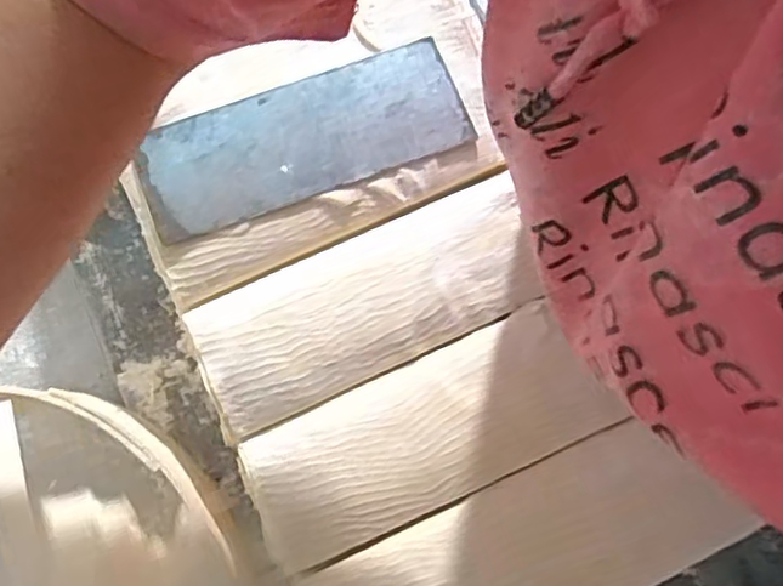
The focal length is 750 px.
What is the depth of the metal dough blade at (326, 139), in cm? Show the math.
Edge pixels: (146, 193), (457, 90)
Physical span ≈ 19.9 cm
Span in the image = √((457 − 146)² + (193 − 90)²) = 328 px
Depth = focal length × physical span ÷ span in the image = 750 × 19.9 ÷ 328 = 45.5 cm
